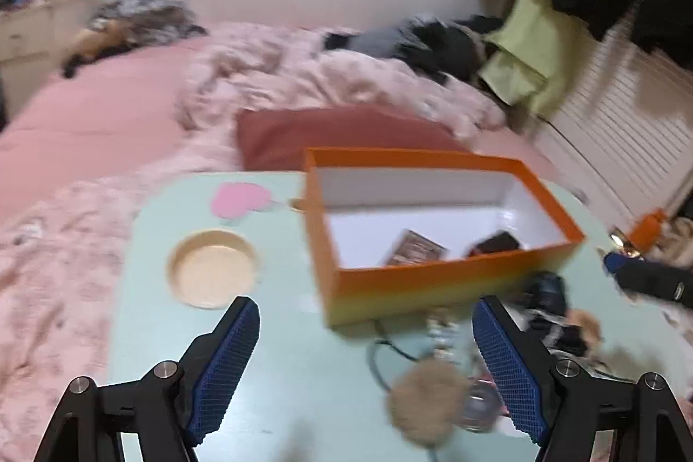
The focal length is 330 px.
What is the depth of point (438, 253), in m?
0.27
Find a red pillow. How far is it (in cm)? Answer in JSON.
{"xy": [274, 140], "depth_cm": 40.5}
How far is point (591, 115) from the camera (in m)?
0.88
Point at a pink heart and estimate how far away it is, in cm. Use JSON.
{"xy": [232, 201], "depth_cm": 29.8}
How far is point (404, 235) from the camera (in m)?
0.28
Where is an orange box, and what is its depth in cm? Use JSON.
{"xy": [364, 196], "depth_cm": 32.1}
